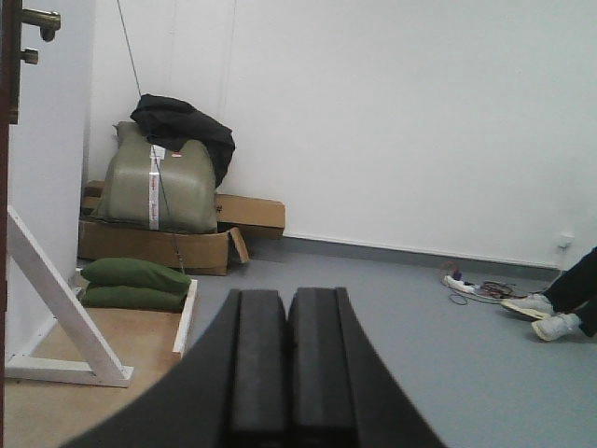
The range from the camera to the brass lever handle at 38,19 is 66.2 centimetres.
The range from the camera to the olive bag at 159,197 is 238.7 centimetres.
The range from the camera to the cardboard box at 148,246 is 244.1 centimetres.
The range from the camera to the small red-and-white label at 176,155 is 253.3 centimetres.
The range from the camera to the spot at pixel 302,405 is 7.7 centimetres.
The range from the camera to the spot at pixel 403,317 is 239.5 centimetres.
